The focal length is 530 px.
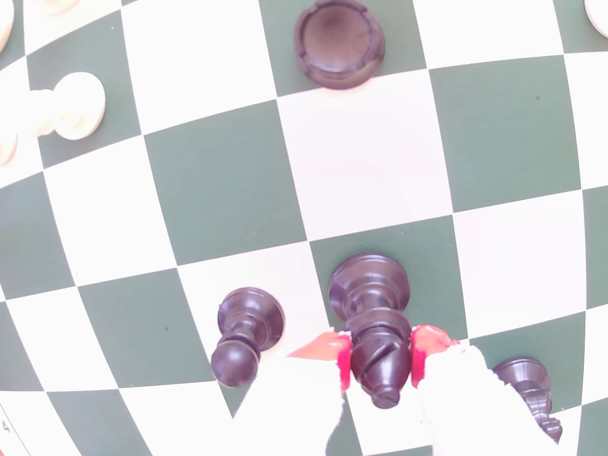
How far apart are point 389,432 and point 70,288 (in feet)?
0.355

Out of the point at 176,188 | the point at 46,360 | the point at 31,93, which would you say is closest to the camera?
the point at 31,93

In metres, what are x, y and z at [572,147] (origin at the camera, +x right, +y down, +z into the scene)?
(0.069, -0.021, 0.119)

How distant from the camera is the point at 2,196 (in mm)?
137

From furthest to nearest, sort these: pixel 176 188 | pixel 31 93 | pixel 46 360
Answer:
pixel 46 360 → pixel 176 188 → pixel 31 93

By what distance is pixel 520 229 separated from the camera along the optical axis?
127 mm

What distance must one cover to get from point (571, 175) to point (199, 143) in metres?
0.096

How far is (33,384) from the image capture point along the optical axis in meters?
0.158

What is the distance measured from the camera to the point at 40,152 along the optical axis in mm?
132

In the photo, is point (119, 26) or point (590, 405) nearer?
point (119, 26)

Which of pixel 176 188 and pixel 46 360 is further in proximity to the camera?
pixel 46 360

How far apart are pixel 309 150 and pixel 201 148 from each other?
0.090 feet

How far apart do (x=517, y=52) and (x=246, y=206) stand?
0.258ft

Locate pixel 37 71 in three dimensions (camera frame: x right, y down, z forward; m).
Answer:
(-0.081, -0.046, 0.125)

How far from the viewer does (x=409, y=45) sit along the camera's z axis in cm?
11.6

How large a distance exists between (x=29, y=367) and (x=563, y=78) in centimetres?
19.4

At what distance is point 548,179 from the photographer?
12.2 centimetres

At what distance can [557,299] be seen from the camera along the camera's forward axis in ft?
0.430

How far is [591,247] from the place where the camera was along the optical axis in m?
0.126

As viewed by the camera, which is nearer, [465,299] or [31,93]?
[31,93]

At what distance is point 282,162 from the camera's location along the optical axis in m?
0.127

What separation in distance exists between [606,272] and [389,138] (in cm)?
7.4

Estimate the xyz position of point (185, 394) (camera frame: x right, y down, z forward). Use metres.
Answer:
(-0.038, 0.051, 0.150)
